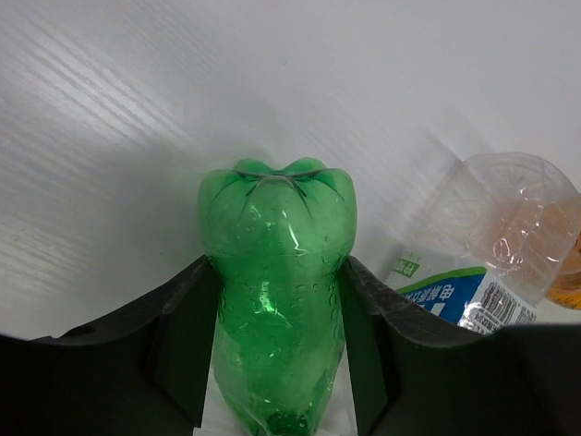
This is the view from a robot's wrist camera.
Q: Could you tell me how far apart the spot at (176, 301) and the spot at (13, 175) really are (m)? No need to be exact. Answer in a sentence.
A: The segment joining the spot at (176, 301) and the spot at (13, 175) has a length of 0.10 m.
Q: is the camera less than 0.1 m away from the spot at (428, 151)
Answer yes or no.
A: No
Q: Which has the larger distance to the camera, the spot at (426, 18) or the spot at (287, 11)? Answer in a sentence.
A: Of the pair the spot at (426, 18) and the spot at (287, 11), the one farther out is the spot at (426, 18).
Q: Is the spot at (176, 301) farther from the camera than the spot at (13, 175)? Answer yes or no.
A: No
